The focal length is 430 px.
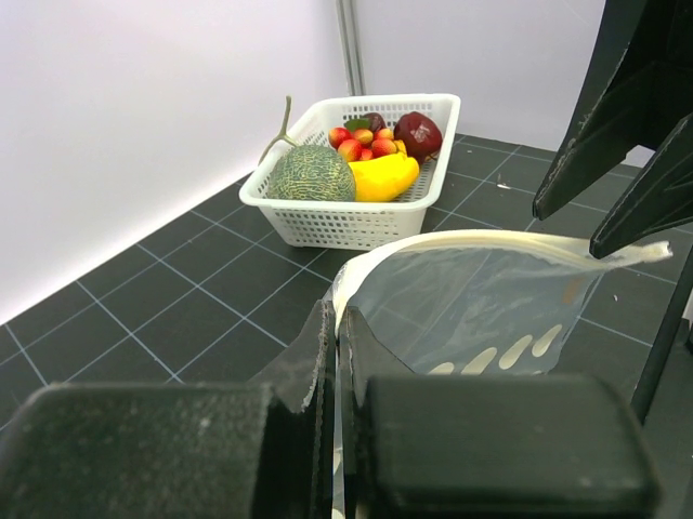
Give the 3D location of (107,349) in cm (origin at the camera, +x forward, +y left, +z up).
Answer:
(52.2, 29.7, -10.9)

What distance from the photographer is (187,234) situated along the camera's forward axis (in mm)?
696

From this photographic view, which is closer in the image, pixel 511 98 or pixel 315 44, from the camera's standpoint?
pixel 511 98

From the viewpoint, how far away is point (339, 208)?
49.7 cm

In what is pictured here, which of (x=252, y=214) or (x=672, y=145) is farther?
(x=252, y=214)

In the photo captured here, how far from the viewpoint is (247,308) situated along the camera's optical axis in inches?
21.28

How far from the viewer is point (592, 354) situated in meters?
0.418

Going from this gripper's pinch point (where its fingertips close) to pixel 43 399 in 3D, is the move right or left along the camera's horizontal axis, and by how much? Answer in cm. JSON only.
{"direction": "left", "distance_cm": 2.1}

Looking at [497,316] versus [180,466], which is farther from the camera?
[497,316]

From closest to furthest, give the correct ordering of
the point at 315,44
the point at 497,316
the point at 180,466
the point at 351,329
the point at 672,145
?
the point at 180,466
the point at 351,329
the point at 672,145
the point at 497,316
the point at 315,44

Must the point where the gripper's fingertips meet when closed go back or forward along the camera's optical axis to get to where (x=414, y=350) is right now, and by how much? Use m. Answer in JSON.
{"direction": "forward", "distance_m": 0.059}

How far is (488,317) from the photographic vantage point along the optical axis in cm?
21.6

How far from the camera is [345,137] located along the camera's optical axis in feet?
2.171

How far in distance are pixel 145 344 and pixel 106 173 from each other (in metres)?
0.299

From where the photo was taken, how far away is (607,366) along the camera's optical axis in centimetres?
40.7

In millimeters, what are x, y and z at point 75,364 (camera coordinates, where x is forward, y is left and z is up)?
(510, 330, -125)

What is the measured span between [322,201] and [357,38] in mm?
560

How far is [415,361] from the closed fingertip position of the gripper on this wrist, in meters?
0.080

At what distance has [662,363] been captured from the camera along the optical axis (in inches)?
15.74

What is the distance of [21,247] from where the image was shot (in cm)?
59.5

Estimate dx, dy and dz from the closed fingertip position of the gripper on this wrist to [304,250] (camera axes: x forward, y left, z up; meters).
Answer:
(0.467, 0.058, 0.035)

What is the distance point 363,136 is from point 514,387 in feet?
2.247

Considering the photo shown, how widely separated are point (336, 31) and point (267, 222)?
19.55 inches

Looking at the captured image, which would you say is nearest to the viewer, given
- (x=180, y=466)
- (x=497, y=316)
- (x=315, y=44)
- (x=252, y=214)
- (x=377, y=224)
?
(x=180, y=466)

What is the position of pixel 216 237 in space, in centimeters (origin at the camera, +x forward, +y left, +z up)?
(67.5, 20.9, 3.9)

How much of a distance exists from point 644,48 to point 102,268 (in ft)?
2.313

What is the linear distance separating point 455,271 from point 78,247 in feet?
2.162
